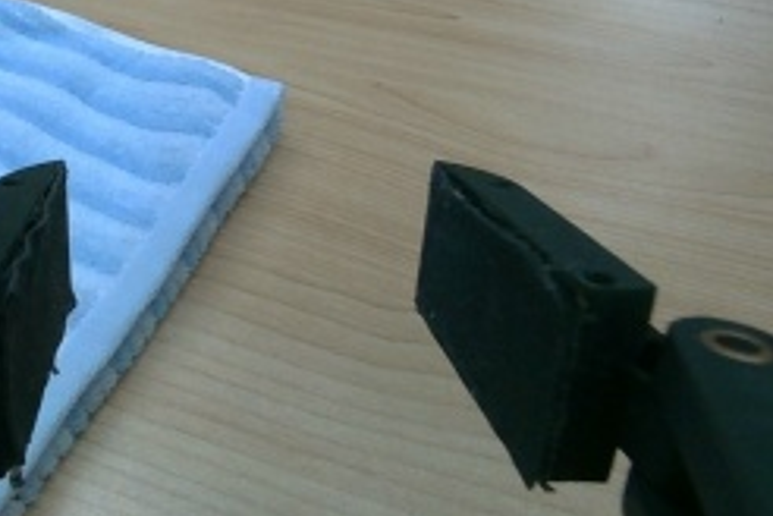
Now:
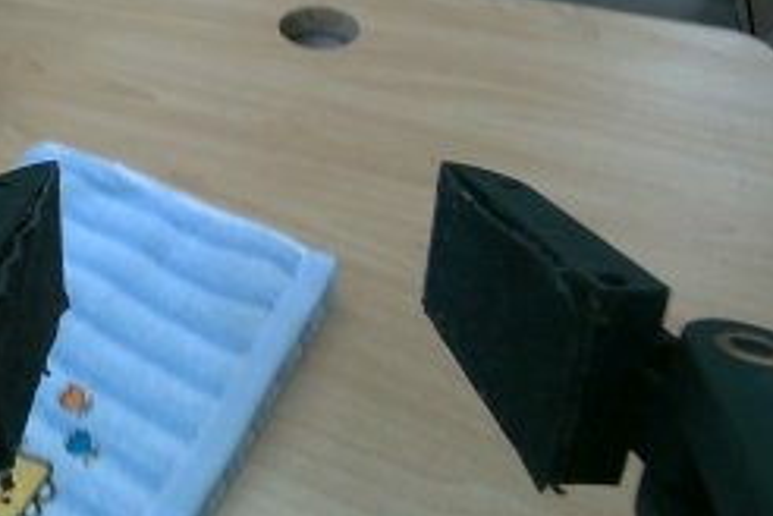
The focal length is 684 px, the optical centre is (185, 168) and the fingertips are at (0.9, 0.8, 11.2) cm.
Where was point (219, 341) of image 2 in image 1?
[150, 173]
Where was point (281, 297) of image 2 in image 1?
[220, 124]
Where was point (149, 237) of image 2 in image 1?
[73, 75]
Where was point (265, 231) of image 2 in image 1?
[203, 61]
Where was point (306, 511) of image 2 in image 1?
[248, 346]
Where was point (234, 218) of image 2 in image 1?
[168, 51]
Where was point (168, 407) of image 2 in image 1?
[89, 241]
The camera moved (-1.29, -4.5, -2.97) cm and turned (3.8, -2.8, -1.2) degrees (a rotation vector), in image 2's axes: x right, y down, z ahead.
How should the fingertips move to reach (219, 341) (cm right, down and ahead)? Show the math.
Match in image 1: (150, 173)
Lens distortion: small
Corrected for the turn = (150, 173) rotated by (-3.8, 2.8, 1.2) degrees = (183, 218)
Parallax in y = 218 - 341 = -123 px
Pixels from centre = 218 - 168 = 50 px
Depth = (focal length * move down - pixels from centre * move ahead) / parallax = (684 * (-4.5) - 50 * (-2.97)) / (-123) = (-3078 - (-148.5)) / (-123) = -2929.5 / (-123) = 23.8 cm
Right of the camera = (x - centre x) * depth / focal length = (219 - 185) * 23.8 / 684 = 1.2 cm
Down from the camera = (y - centre y) * depth / focal length = (341 - 168) * 23.8 / 684 = 6.0 cm
Offset = (right, down, depth) - fingertips = (1.2, 6.0, 23.8) - (0.9, 0.8, 11.2) = (0.3, 5.2, 12.6) cm
Between the fingers? no
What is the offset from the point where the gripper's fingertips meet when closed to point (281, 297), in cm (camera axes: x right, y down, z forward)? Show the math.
Match in image 1: (220, 124)
Lens distortion: small
Corrected for the turn = (220, 124) rotated by (-3.8, 2.8, 1.2) degrees = (254, 170)
Parallax in y = 170 - 297 = -127 px
Pixels from centre = 170 - 168 = 2 px
Depth = (focal length * move down - pixels from centre * move ahead) / parallax = (684 * (-4.5) - 2 * (-2.97)) / (-127) = (-3078 - (-5.94)) / (-127) = -3072.06 / (-127) = 24.2 cm
Right of the camera = (x - centre x) * depth / focal length = (281 - 185) * 24.2 / 684 = 3.4 cm
Down from the camera = (y - centre y) * depth / focal length = (297 - 168) * 24.2 / 684 = 4.6 cm
Offset = (right, down, depth) - fingertips = (3.4, 4.6, 24.2) - (0.9, 0.8, 11.2) = (2.5, 3.8, 13.0) cm
Between the fingers? no
